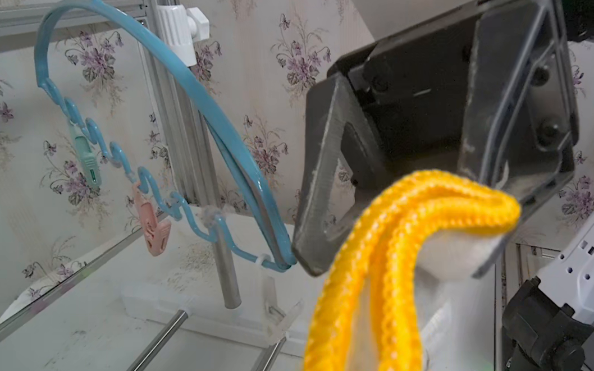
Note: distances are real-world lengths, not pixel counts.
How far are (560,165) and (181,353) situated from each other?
0.56m

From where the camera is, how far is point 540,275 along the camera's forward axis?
39.9 centimetres

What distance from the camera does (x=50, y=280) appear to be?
2.470 ft

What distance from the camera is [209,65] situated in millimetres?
863

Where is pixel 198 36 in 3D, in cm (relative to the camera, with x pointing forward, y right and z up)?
(42.4, -9.3, 13.9)

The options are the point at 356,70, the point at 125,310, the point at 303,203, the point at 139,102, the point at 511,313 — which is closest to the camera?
the point at 303,203

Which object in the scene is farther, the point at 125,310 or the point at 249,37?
the point at 249,37

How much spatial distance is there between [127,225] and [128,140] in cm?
16.7

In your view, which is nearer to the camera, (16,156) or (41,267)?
(16,156)

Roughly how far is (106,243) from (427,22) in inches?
33.02

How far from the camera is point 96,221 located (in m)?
0.83

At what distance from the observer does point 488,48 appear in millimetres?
114

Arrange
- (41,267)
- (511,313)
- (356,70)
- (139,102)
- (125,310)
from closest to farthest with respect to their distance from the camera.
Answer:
(356,70) → (511,313) → (125,310) → (41,267) → (139,102)

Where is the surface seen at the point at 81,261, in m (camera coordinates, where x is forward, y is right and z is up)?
(0.803, -0.396, -0.141)

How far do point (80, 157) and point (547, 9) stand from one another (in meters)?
0.82

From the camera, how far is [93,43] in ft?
2.56

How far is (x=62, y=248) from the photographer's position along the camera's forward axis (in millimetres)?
775

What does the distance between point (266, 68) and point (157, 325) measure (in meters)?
0.48

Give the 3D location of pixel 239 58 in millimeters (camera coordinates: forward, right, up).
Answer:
(824, -105, 237)

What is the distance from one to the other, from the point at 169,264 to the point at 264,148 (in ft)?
0.99

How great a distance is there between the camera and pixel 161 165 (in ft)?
3.12

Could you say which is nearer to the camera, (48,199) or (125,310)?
(125,310)

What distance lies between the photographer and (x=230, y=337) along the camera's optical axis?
0.57m
